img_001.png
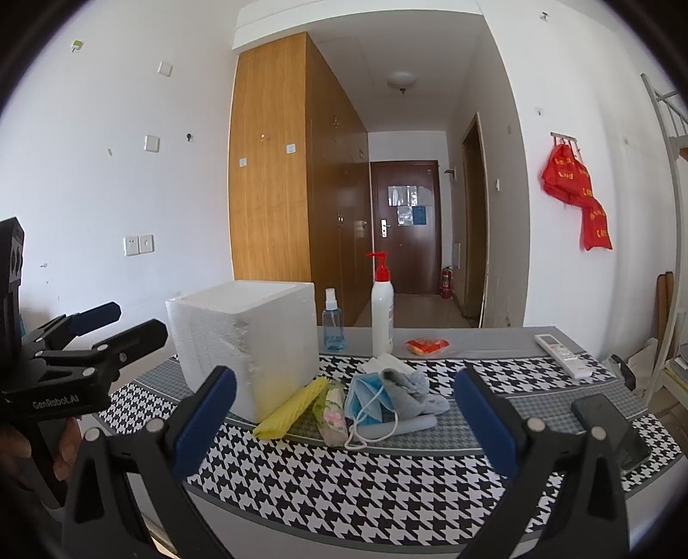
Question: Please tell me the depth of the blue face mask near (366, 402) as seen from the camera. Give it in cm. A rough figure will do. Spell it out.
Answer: Thirty-two centimetres.

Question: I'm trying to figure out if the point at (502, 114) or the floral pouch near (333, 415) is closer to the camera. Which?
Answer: The floral pouch near (333, 415).

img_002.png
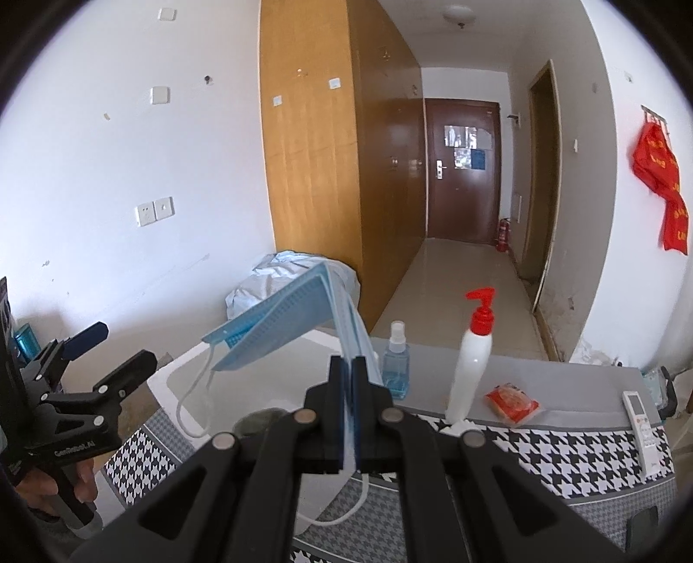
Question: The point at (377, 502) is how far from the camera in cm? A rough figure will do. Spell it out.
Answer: Twenty-four centimetres.

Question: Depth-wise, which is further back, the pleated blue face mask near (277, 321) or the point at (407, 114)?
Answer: The point at (407, 114).

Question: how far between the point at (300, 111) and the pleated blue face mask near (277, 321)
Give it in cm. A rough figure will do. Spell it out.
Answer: One hundred forty-three centimetres.

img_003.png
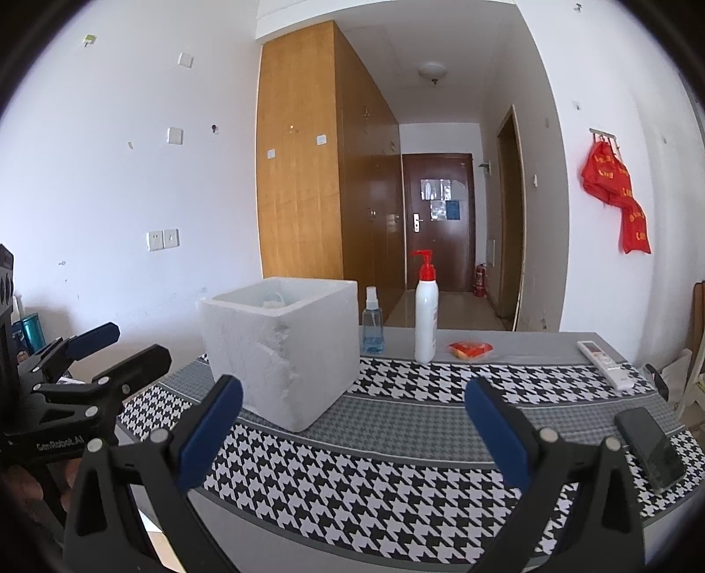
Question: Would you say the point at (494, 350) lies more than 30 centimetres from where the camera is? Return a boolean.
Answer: True

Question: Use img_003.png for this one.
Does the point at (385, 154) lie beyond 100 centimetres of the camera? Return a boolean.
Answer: True

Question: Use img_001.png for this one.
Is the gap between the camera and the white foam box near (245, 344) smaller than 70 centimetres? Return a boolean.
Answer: True

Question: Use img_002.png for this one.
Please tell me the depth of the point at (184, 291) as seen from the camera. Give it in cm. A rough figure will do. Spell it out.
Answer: One hundred six centimetres.

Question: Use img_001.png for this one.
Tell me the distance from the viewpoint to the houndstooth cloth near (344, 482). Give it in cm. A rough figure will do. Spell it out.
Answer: Twenty-two centimetres.

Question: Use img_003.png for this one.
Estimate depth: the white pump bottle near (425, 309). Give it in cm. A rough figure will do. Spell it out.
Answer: Forty-four centimetres.

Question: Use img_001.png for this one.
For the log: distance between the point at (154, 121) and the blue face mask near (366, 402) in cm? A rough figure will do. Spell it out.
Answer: One hundred fifty-five centimetres.

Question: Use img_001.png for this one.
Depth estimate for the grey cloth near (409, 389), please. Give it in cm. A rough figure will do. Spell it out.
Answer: Thirty-two centimetres.

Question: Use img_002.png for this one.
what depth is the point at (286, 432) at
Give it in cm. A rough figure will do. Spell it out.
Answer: Seven centimetres.

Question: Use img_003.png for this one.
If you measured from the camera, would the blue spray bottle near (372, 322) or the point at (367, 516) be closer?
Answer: The point at (367, 516).

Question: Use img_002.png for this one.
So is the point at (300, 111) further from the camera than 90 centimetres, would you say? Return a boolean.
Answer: True

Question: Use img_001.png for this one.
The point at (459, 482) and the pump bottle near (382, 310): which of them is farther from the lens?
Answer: The pump bottle near (382, 310).

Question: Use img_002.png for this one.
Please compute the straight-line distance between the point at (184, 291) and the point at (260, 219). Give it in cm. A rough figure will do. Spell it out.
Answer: Sixty-four centimetres.

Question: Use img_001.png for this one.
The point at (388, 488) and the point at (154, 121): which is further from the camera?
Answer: The point at (154, 121).

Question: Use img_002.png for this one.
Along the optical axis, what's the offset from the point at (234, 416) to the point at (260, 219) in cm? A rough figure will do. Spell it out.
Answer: One hundred seventeen centimetres.

